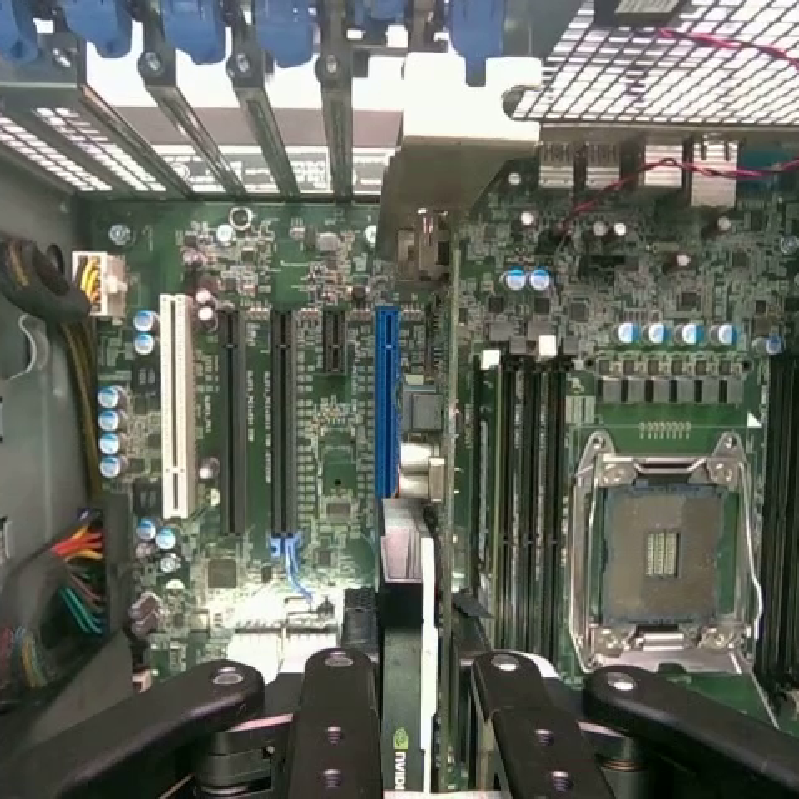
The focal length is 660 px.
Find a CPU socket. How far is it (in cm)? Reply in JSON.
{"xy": [660, 558], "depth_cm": 27.3}
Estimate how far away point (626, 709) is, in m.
0.091
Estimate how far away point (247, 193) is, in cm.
25.5
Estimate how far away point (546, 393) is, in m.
0.266
